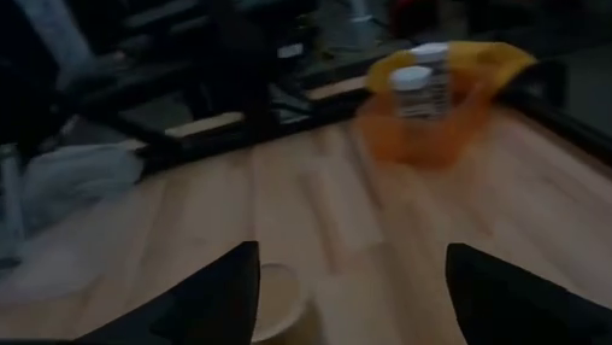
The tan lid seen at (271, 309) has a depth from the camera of 20.8 cm.
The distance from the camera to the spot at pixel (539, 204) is 38.1 cm.
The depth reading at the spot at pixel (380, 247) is 38.2 cm.
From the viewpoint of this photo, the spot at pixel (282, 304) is 20.9 cm away.
